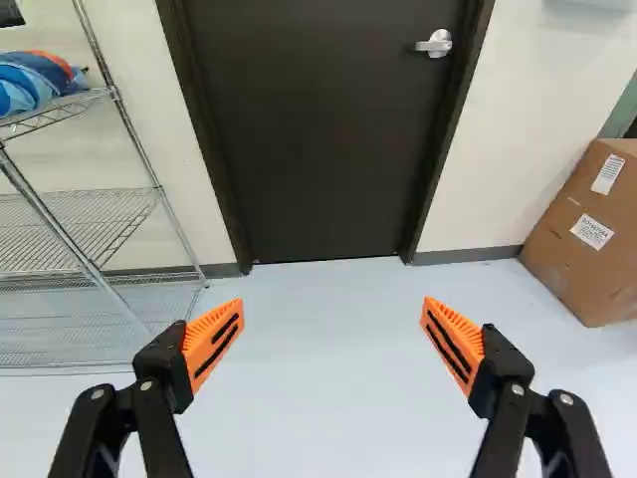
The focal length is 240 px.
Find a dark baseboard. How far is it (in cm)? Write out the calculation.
Position in the image: (467, 256)
Endpoints: (412, 259), (520, 251)
Span in pixels = √((520 − 412)² + (259 − 251)²) = 108 px
True span ≈ 65.6 cm
Depth = focal length × true span / span in pixels = 240 × 65.6 / 108 = 145.8 cm
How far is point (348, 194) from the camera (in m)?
1.152
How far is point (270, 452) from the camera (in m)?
0.722
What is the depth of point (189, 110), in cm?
78.1
